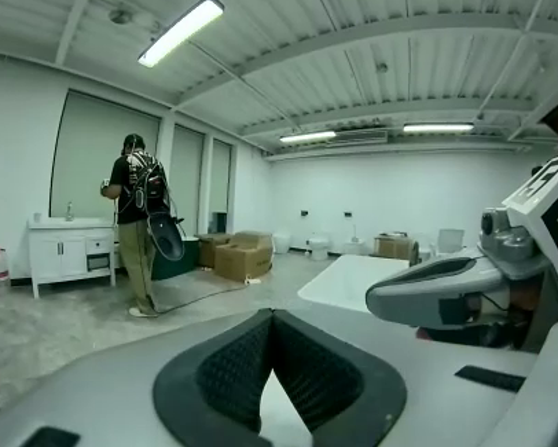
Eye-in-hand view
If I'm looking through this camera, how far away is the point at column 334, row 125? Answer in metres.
4.080 metres from the camera.
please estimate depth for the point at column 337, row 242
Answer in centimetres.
It's 506.8 centimetres away.
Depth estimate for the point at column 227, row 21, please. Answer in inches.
It's 59.0 inches away.
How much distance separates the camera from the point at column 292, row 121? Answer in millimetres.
I'd estimate 3721 millimetres.
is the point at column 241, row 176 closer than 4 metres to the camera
no
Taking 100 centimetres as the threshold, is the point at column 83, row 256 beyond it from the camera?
yes
